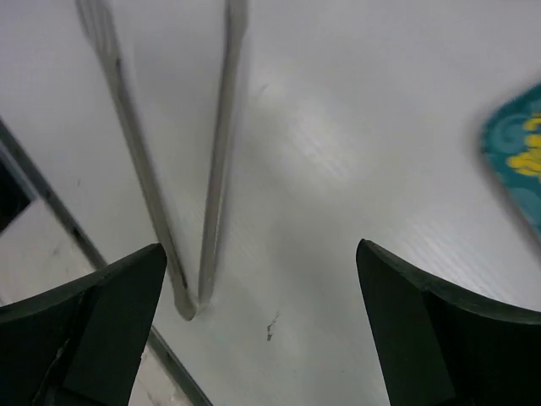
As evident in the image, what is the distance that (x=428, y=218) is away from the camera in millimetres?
225

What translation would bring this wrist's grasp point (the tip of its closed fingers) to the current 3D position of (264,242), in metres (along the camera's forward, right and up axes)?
(0.098, -0.001, -0.008)

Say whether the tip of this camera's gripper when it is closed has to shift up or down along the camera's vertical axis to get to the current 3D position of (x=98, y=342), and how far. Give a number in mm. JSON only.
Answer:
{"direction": "down", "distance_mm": 19}

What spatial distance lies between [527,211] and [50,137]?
14.55 inches

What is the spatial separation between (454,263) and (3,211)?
0.366 meters

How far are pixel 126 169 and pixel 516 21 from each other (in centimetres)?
30.1

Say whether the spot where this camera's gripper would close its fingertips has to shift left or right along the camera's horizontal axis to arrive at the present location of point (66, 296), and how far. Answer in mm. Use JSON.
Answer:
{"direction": "left", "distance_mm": 49}

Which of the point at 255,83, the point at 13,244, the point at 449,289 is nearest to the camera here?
the point at 449,289

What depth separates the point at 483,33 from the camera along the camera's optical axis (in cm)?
22.3

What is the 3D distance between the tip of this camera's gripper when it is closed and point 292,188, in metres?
0.103

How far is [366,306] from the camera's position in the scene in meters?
0.137

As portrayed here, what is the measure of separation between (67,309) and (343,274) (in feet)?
0.611

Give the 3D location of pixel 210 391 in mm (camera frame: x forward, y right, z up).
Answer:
(249, -46, -139)

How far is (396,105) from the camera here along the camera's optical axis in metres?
0.233

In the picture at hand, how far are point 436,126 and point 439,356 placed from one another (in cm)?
18.9

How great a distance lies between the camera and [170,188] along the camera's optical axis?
0.866ft

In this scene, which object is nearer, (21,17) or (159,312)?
(159,312)

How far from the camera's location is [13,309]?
3.09 inches

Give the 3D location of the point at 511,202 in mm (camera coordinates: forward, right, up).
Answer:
(215, 156, 2)

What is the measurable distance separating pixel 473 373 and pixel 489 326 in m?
0.012

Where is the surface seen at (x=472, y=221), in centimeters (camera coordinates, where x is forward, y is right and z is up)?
(22.0, 13.3, -1.0)

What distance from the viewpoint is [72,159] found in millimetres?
283

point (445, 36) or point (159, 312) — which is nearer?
point (445, 36)

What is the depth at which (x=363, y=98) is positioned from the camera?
0.780ft

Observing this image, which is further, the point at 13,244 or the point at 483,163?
the point at 13,244

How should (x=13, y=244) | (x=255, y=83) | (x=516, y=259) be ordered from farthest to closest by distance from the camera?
(x=13, y=244) > (x=255, y=83) > (x=516, y=259)

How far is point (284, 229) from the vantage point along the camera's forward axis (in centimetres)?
24.5
